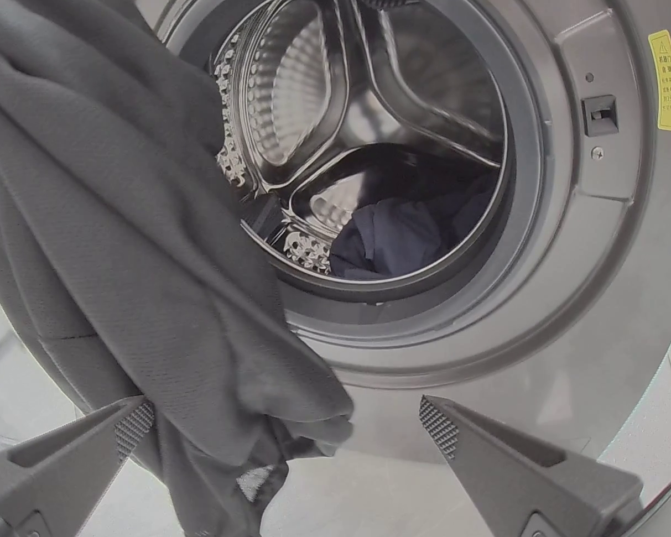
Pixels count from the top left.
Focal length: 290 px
[INFO] measured distance the surface at column 364, row 390 to the surface at column 313, row 161 (mm): 378
[INFO] measured distance the surface at column 338, row 120 to the surface at column 289, row 70 (mm): 125
[INFO] measured distance the surface at column 323, row 231 to the surface at column 415, row 78 (mm): 317
[INFO] deeper of the surface at column 413, row 441 and the surface at column 323, row 231: surface at column 323, row 231
